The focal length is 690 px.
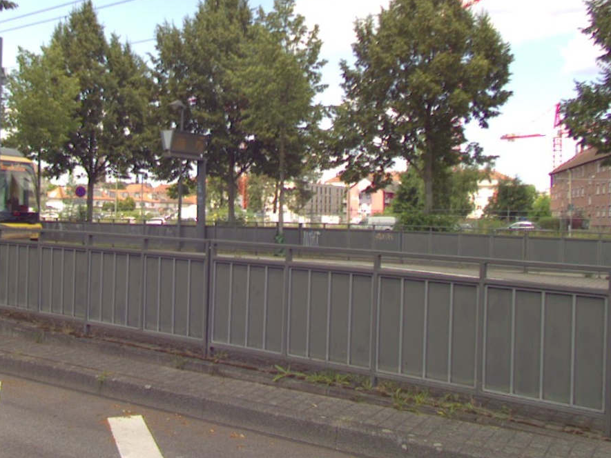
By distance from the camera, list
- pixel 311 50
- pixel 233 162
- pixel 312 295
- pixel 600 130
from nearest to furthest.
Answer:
pixel 312 295, pixel 311 50, pixel 600 130, pixel 233 162

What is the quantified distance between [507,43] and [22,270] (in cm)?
2579

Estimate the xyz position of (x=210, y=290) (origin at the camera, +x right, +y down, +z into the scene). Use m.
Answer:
(-0.77, 0.49, 5.59)

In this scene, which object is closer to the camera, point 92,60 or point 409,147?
point 409,147

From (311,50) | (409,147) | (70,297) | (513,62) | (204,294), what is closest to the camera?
(204,294)

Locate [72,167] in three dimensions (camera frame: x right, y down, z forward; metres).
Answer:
(-13.94, -3.54, 39.60)

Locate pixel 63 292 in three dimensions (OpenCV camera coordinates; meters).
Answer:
(-2.33, 0.60, 6.40)

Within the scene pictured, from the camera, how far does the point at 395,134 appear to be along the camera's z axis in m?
30.2

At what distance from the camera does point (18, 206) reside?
19073 mm

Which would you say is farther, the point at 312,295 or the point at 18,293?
the point at 18,293

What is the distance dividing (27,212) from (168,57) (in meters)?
14.4

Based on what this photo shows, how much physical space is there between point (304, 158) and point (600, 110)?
1093cm

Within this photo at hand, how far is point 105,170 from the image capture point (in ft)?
127

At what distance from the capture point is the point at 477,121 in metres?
29.7

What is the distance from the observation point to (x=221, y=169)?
120 ft

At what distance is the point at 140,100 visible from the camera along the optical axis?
33.1 metres

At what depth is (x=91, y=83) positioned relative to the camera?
3526 centimetres

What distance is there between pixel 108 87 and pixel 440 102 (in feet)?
58.7

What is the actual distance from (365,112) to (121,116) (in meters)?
14.8

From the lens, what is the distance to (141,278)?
5.98m

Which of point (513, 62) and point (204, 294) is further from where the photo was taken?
point (513, 62)

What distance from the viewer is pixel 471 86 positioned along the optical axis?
89.8 feet

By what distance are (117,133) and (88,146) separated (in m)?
4.60
